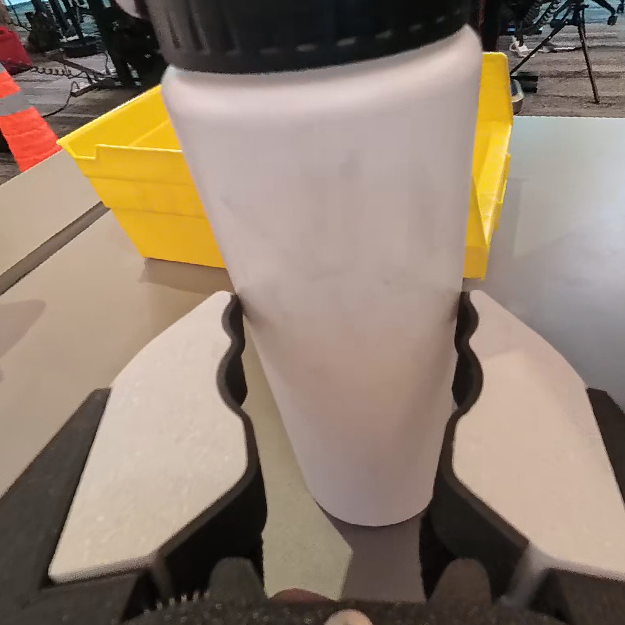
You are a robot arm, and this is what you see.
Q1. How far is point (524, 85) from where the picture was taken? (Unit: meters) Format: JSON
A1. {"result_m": 2.381}

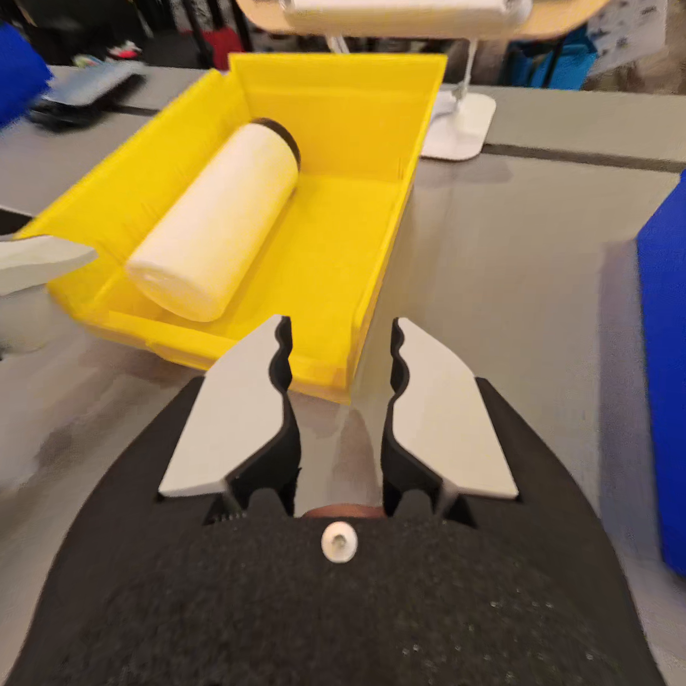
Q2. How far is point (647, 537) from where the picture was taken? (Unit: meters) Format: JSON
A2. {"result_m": 0.157}

